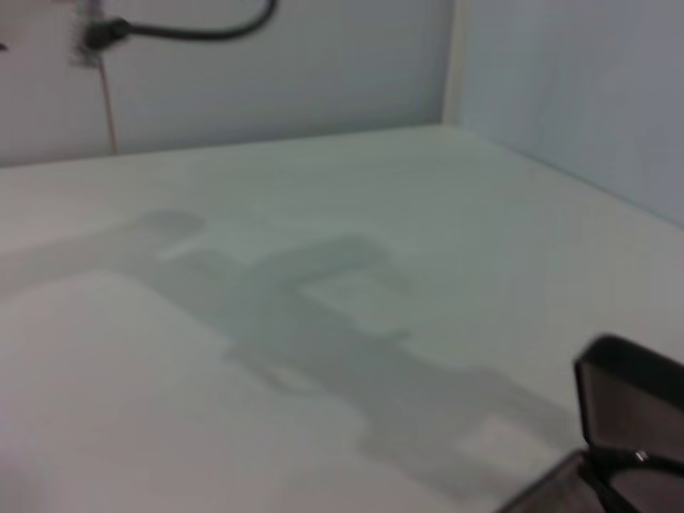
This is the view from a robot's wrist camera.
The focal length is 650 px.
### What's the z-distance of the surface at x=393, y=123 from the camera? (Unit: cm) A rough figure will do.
~81 cm

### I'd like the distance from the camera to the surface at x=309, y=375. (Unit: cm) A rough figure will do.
~38 cm

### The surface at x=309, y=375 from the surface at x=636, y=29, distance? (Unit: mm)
~405 mm

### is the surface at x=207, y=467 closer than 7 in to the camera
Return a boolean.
False

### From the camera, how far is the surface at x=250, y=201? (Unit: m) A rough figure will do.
~0.58 m

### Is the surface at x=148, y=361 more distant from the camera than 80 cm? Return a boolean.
False

